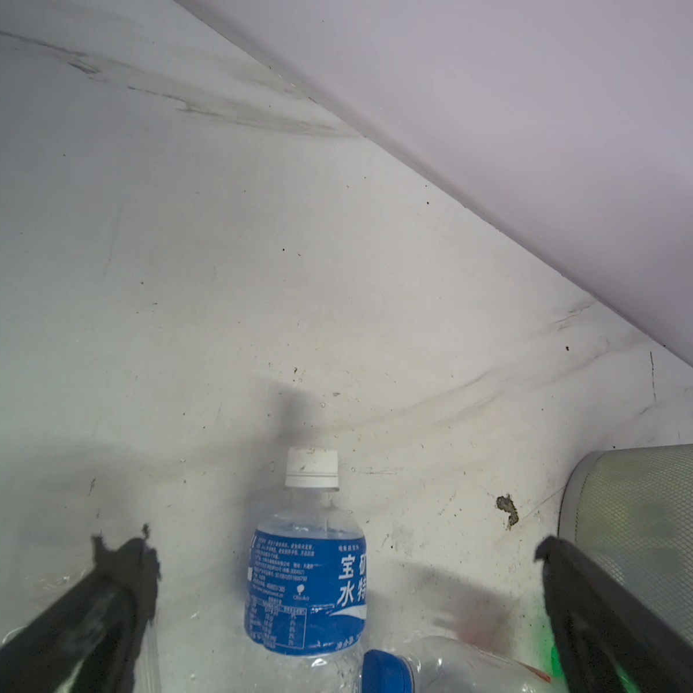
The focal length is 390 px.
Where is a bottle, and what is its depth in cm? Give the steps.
Location: (305, 571)
Endpoints: (248, 568), (366, 572)
Size in pixels = √((366 − 248)² + (572 − 568)²) = 118 px
Actual size ≈ 6.1 cm
Distance from the camera = focal length × actual size ÷ size in pixels = 390 × 6.1 ÷ 118 = 20.2 cm
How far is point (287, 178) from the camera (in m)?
0.302
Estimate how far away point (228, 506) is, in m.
0.230
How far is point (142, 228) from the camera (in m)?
0.239
